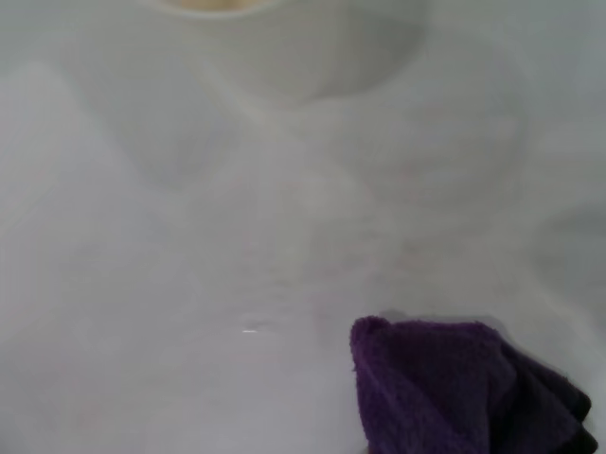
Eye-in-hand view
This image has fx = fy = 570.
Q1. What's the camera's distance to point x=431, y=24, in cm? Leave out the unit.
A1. 24.2

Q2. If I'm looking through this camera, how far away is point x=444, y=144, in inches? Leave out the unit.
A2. 9.7

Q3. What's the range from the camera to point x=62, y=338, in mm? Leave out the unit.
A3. 275

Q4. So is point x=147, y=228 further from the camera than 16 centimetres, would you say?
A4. Yes.

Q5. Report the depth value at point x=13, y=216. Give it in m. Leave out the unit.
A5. 0.272

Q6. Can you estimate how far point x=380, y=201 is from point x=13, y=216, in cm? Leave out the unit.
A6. 17.1

